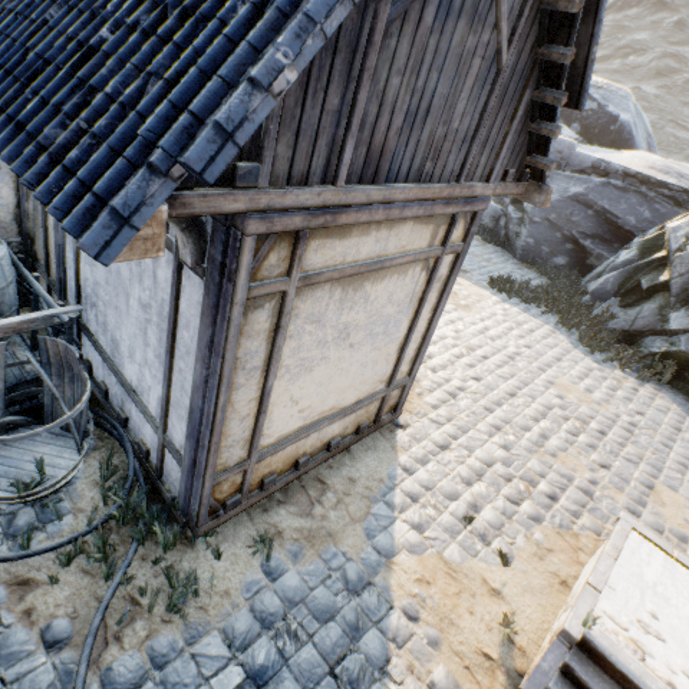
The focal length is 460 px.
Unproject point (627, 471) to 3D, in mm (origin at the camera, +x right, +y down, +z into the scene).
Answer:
(3776, 1659, 6536)

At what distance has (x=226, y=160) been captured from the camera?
5.69 feet

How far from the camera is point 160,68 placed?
2067 mm

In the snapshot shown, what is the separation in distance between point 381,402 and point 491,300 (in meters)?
5.70

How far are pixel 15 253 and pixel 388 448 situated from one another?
498 centimetres

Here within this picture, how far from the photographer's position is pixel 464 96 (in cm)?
346

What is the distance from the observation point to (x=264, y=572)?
4073 mm

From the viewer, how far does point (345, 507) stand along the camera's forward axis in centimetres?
482

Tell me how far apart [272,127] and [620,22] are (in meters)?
81.5

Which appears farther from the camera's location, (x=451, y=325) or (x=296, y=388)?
(x=451, y=325)

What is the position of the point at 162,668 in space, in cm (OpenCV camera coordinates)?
(-126, 221, 334)

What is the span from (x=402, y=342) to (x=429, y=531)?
192 centimetres

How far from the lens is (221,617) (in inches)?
146

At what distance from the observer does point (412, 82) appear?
9.71ft

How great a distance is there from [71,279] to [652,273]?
11.2 meters

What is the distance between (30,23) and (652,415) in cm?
943

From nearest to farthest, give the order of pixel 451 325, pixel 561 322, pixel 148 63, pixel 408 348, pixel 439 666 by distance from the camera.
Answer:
1. pixel 148 63
2. pixel 439 666
3. pixel 408 348
4. pixel 451 325
5. pixel 561 322

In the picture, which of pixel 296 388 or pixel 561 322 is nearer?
pixel 296 388

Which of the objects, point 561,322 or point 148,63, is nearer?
point 148,63

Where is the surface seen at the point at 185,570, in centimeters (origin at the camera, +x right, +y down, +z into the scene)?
(-131, 183, 390)

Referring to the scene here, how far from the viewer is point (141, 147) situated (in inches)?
73.8

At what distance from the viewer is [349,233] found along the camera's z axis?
3.34 metres

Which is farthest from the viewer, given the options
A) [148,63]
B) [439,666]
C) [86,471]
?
[86,471]
